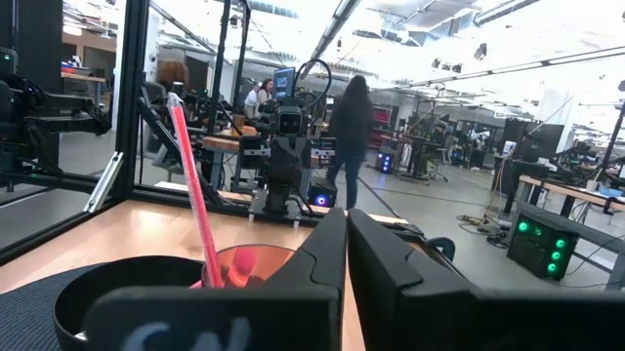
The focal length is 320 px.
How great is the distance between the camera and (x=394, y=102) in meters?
5.367

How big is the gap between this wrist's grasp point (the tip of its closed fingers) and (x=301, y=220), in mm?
688

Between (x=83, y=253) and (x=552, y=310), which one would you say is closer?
(x=552, y=310)

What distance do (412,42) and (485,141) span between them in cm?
201.0

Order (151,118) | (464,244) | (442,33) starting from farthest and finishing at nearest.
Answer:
(442,33), (464,244), (151,118)

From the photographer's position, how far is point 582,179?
113.66 inches

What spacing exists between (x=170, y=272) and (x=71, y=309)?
106mm

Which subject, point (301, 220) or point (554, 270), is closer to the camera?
point (301, 220)

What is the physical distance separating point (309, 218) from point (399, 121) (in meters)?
4.939

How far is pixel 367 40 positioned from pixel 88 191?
16.332 feet

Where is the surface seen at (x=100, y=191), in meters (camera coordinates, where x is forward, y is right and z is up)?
(0.688, -0.464, -0.042)

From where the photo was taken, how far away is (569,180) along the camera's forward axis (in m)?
2.987

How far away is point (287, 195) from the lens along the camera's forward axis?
78.4 centimetres

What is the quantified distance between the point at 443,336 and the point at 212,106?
2343 millimetres

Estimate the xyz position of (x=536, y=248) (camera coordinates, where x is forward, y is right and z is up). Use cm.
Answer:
(275.5, 198.3, -66.7)

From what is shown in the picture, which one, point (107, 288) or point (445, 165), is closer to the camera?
point (107, 288)

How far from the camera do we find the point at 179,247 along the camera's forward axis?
0.582 m

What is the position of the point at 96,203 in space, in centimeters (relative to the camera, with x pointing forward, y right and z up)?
(67.4, -46.3, -6.6)

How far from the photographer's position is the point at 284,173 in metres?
0.744

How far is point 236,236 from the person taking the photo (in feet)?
2.211

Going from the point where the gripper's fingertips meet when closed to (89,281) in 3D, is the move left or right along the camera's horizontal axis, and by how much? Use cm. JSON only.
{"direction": "left", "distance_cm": 26.4}

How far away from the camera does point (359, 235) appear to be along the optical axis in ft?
0.277

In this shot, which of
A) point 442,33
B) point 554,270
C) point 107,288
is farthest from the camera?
point 442,33

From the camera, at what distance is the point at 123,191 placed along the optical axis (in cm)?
76.0

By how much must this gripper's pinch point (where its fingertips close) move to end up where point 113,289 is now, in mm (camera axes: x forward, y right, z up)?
(270, -250, -123)

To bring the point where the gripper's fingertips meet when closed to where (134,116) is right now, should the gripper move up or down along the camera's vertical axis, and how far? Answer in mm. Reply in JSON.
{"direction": "up", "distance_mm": 148}

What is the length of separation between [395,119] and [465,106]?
1.133m
